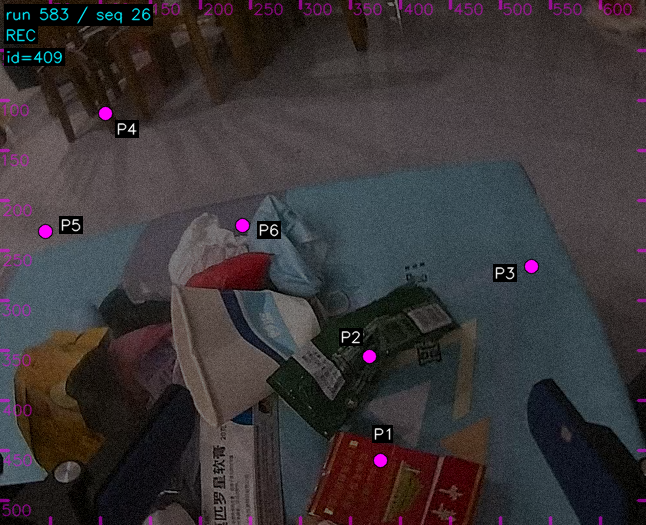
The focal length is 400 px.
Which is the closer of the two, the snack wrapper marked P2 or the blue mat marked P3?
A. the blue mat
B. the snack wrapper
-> B.
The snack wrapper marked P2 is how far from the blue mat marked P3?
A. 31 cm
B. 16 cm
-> B.
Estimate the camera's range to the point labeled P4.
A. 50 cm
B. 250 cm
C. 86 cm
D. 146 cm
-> D.
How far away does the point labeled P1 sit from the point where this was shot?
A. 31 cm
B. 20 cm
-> B.
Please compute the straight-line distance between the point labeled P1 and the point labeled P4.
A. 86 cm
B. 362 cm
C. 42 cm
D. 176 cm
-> D.
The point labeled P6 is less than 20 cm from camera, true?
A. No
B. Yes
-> A.
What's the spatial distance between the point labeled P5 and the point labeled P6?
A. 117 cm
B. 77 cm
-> A.
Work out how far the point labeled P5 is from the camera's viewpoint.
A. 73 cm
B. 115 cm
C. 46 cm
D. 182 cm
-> B.
